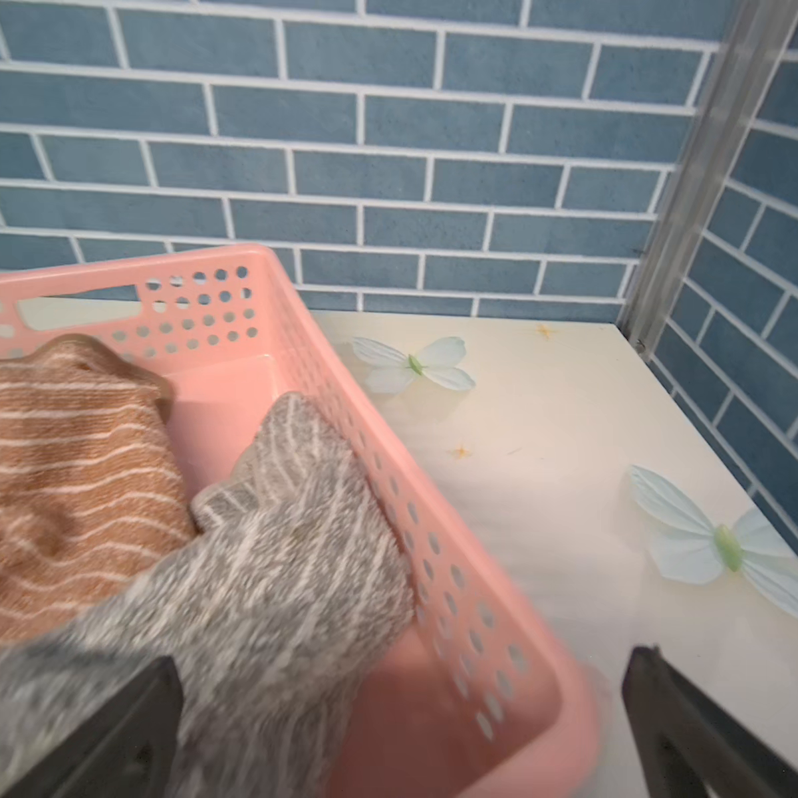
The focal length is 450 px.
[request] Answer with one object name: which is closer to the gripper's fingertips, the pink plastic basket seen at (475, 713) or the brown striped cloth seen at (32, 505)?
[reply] The pink plastic basket.
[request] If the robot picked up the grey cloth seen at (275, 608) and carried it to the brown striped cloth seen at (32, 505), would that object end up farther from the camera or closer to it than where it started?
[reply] Farther.
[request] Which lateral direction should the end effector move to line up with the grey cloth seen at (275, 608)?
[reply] Left.
